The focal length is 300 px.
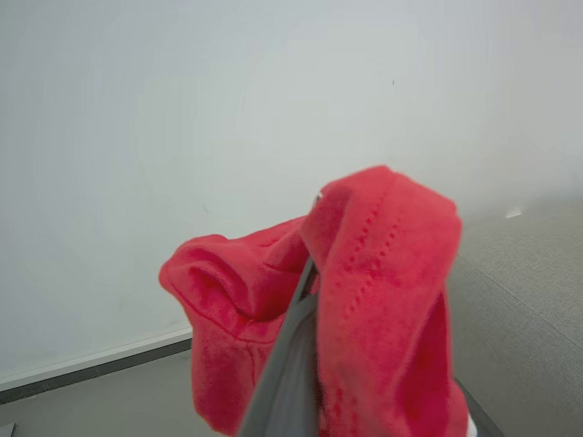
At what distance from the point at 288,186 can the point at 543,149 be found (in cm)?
85.9

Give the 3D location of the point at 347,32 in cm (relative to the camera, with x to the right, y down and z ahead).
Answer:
(10.2, -34.2, 54.1)

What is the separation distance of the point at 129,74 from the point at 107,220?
253 mm

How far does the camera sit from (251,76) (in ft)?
1.736

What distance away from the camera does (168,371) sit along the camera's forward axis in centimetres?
71.3

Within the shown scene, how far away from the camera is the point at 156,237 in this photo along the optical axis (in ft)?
1.993

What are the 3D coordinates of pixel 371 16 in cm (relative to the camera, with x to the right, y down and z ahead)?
(14.8, -37.6, 54.0)

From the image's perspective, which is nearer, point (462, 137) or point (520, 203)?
point (462, 137)

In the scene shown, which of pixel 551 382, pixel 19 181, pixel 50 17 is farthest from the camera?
pixel 19 181

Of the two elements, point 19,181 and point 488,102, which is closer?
point 19,181

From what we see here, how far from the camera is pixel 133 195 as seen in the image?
55.9 centimetres

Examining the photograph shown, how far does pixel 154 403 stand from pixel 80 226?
404mm

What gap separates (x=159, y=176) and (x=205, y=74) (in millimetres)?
192

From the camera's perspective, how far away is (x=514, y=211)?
3.144ft

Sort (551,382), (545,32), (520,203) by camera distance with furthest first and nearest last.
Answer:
1. (520,203)
2. (545,32)
3. (551,382)

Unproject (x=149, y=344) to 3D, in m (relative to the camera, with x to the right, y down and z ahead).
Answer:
(-0.329, 0.294, 0.707)

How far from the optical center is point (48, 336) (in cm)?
62.8

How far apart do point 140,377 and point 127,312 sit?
0.561 ft

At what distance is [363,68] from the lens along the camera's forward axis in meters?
0.580

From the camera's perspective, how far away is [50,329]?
621 millimetres

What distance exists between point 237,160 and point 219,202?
9.3 centimetres

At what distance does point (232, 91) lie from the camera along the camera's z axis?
0.531 m
